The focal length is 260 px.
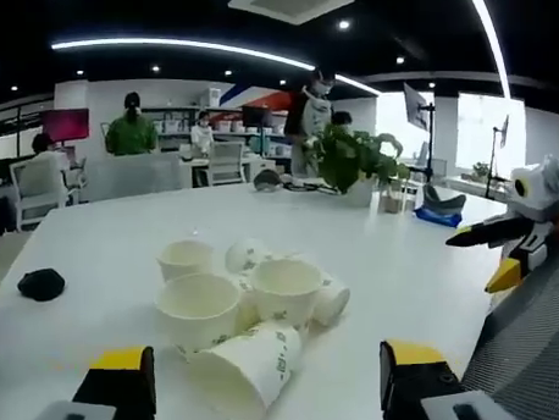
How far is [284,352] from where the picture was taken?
0.188m

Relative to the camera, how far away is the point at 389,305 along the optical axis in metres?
0.334

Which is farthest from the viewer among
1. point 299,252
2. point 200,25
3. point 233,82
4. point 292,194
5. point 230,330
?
point 233,82

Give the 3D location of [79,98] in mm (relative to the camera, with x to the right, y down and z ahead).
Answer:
(-3724, -2215, 3497)

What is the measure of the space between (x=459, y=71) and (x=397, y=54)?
132.3 cm

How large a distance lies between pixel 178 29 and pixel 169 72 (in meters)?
1.865

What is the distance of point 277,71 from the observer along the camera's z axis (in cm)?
530.4

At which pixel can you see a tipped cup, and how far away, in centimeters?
(250,370), 15.1 centimeters

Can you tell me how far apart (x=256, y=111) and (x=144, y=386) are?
14.777 ft

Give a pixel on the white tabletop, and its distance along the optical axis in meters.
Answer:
(114, 288), 0.340 meters

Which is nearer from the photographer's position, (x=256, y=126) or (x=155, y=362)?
(x=155, y=362)

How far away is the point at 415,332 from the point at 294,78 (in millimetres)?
6414

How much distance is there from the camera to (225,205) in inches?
35.00

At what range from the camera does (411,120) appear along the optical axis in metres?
1.955

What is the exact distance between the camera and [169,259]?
0.947 feet

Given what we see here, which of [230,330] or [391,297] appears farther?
[391,297]

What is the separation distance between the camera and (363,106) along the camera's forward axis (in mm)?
5846

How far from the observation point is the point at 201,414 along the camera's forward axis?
0.164 metres

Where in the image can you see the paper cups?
[203, 315]

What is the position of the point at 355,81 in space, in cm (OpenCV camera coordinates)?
(172.6, -289.6, 513.9)
